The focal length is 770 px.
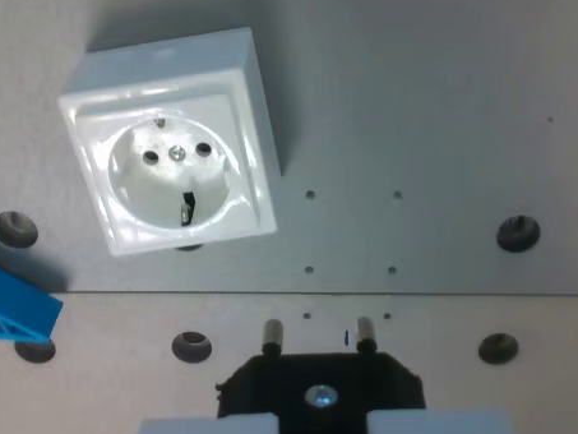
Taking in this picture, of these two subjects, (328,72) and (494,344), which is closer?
(328,72)

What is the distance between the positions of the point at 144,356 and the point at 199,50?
0.515ft

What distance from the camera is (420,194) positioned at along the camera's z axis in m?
0.32

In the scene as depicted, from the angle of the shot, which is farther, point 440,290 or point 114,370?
point 114,370

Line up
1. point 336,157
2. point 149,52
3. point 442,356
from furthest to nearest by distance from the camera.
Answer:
point 442,356 > point 336,157 > point 149,52

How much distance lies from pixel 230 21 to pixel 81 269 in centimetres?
13.0

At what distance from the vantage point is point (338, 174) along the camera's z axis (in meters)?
0.31

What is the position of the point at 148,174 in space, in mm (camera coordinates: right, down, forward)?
(-51, -16, 276)

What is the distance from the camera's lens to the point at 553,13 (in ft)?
0.93

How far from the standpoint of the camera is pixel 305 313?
348 mm

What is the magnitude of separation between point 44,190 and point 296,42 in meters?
0.12

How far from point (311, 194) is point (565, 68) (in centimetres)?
11.1

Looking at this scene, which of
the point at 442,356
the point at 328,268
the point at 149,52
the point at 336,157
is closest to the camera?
the point at 149,52

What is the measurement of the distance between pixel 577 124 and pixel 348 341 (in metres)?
0.14

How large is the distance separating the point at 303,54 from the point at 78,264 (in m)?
0.14

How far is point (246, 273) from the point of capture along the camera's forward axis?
1.108 ft

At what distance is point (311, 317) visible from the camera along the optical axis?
13.73 inches

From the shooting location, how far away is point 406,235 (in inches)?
12.92

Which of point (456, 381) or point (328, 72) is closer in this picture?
point (328, 72)

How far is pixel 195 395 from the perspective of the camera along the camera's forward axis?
37.0cm

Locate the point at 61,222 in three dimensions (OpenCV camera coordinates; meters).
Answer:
(-0.096, 0.002, 0.327)

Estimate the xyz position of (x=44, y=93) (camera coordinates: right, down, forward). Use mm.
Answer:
(-95, -48, 300)

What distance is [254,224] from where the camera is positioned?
0.27 meters
